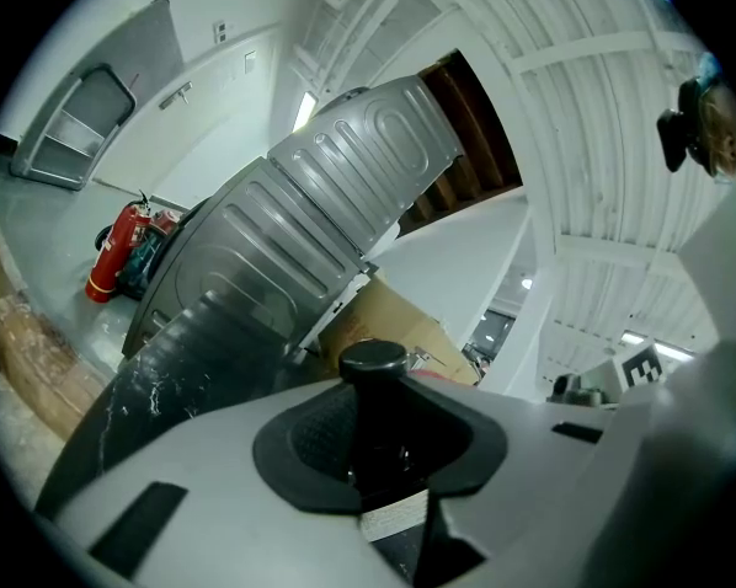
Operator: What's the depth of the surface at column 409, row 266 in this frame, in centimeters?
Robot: about 184.1 centimeters
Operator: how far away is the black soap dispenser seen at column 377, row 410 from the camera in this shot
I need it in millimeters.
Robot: about 95 millimeters
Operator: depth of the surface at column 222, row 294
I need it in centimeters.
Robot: about 46.9 centimeters
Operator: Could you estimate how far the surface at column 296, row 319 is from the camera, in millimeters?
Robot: about 601 millimeters
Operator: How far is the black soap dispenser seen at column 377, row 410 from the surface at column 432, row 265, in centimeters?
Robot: about 167.1 centimeters
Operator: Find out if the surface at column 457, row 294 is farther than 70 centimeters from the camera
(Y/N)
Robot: Y
